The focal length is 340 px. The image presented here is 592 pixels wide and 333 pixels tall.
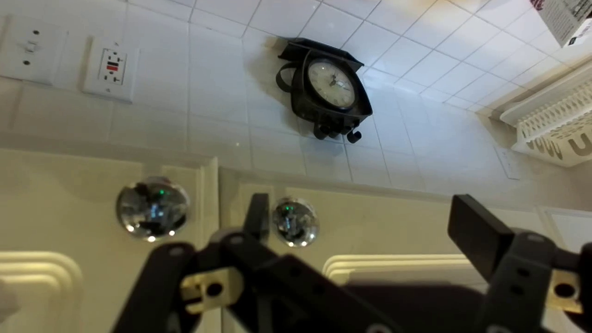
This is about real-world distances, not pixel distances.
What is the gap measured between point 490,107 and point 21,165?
122.1 cm

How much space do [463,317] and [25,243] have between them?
0.157 meters

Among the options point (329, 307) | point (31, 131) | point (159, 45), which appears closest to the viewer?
point (329, 307)

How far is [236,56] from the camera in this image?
2.218ft

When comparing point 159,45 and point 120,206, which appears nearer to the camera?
point 120,206

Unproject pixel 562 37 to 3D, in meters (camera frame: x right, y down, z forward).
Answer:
(0.478, -0.234, 0.614)

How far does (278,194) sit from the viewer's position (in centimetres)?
23.6

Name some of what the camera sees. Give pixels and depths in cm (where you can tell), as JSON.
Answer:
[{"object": "round knob", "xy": [296, 222], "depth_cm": 20.2}, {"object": "apparently closed cabinet door", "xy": [392, 215]}]

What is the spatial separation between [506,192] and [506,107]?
0.304 m

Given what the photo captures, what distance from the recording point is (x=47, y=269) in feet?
0.442

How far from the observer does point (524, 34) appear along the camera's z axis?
815mm

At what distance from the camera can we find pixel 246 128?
610 mm

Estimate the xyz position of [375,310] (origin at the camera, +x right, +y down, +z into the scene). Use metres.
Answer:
(0.018, 0.033, 0.077)

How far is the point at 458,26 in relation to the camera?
76.3 centimetres

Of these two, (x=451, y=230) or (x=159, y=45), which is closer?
(x=451, y=230)

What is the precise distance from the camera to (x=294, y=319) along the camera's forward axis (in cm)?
8.3

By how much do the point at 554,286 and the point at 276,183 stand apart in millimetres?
163

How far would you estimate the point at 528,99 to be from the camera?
1062 millimetres
